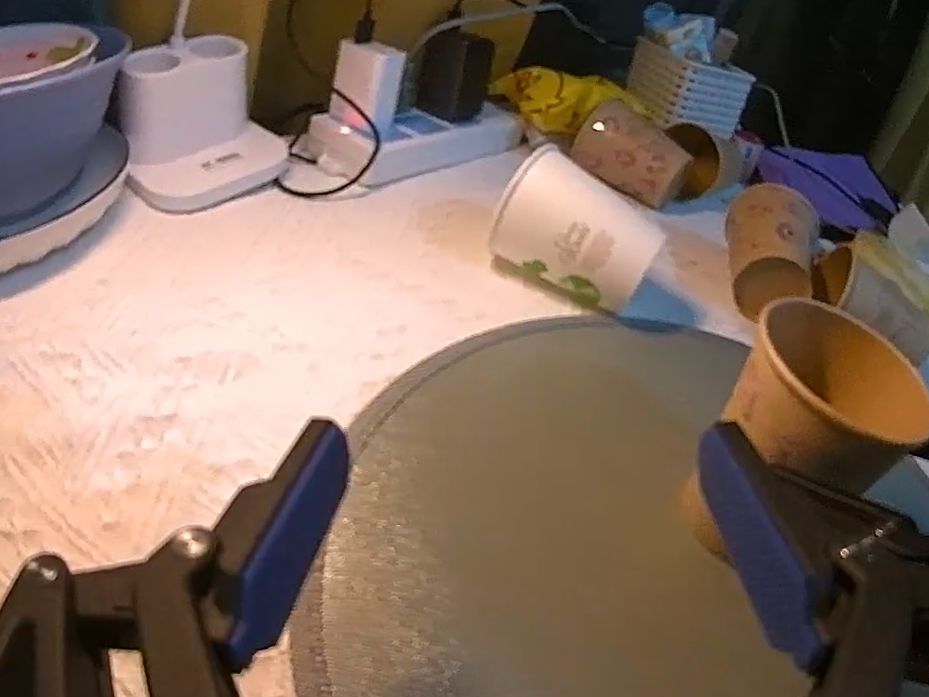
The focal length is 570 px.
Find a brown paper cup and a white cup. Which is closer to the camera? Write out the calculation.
Brown paper cup: at (825, 377), depth ≈ 19.9 cm
White cup: at (566, 230), depth ≈ 28.7 cm
Compare the depths: 19.9 < 28.7
Closer to the camera: brown paper cup
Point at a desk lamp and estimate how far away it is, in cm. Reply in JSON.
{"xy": [199, 154], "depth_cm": 31.1}
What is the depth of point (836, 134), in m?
1.042
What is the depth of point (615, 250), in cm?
28.4
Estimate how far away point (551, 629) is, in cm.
15.1
